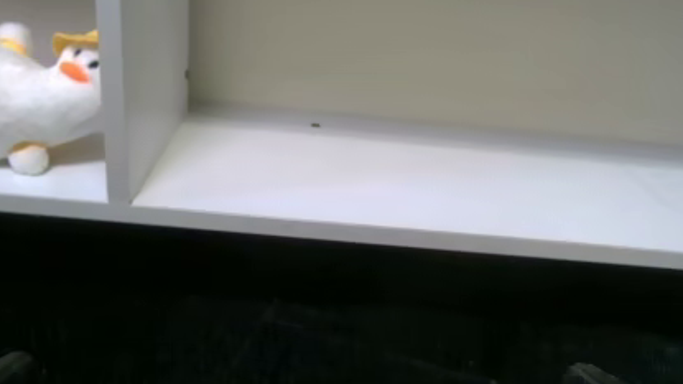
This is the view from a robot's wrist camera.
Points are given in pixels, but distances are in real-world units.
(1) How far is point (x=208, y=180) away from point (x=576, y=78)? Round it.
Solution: The distance of point (x=208, y=180) from point (x=576, y=78) is about 34 cm.
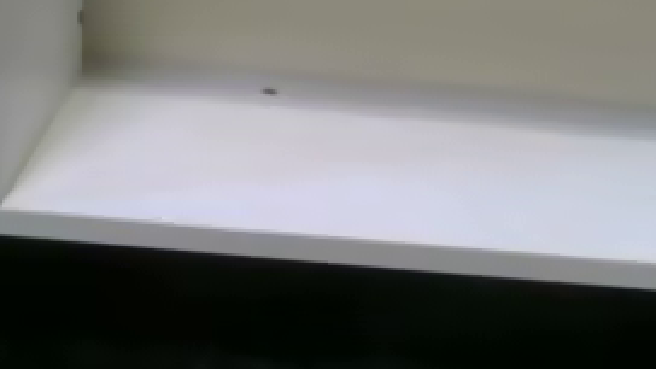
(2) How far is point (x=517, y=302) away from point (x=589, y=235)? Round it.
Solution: The distance of point (x=517, y=302) from point (x=589, y=235) is about 12 cm.
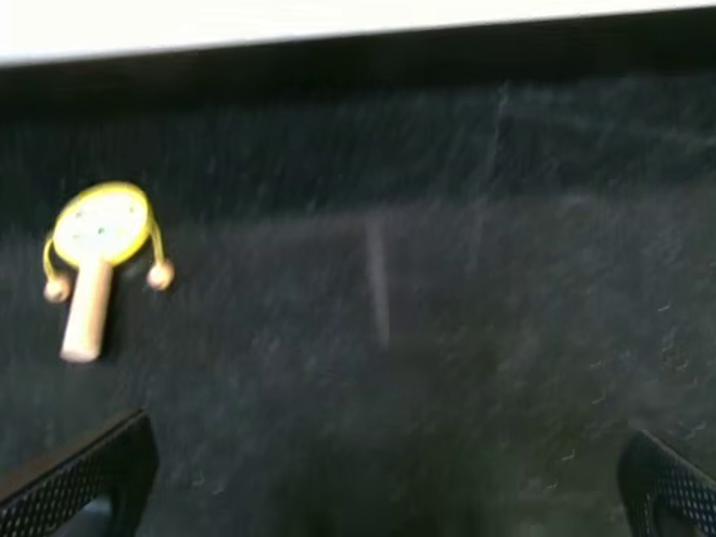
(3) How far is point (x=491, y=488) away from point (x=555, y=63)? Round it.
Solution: The distance of point (x=491, y=488) from point (x=555, y=63) is about 28 cm.
